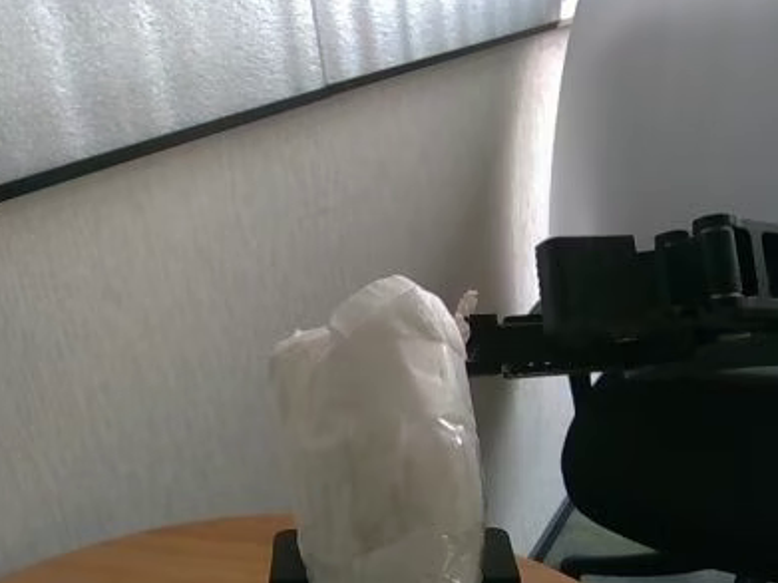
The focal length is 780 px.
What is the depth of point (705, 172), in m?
1.117
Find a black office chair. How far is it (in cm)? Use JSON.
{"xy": [753, 468], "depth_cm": 92.1}
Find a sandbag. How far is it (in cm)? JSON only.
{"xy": [394, 452], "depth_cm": 15.2}
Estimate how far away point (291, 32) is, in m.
0.732
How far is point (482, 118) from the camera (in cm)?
115.7
